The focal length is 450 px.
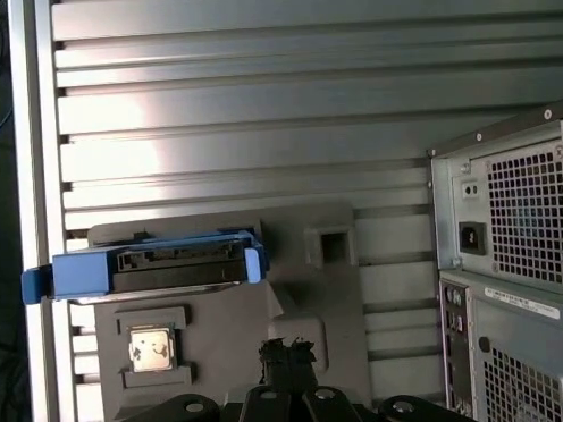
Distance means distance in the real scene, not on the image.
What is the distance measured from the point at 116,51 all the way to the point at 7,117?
97.5 centimetres

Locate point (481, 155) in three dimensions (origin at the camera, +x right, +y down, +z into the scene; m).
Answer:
(0.142, -0.039, 0.326)

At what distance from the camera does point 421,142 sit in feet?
1.261

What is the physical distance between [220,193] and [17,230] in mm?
1002

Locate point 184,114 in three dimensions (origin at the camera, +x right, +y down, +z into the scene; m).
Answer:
(-0.081, -0.081, 0.369)

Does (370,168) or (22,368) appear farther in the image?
(22,368)

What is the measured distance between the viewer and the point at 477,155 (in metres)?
0.330

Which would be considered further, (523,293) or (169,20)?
(169,20)

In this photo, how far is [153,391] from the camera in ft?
1.151

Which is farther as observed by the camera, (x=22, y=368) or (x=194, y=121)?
(x=22, y=368)

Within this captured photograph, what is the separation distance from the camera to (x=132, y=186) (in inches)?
14.37

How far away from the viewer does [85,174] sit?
36.2 cm

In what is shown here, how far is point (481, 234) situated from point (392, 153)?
0.098 metres

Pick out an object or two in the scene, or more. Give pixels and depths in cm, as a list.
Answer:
- disk (156, 267): 21.5 cm
- grey fixture (324, 298): 37.2 cm

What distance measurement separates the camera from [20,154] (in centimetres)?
35.7

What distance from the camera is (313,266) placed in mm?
371

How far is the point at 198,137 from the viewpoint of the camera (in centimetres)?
36.9

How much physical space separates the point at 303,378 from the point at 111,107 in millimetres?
304
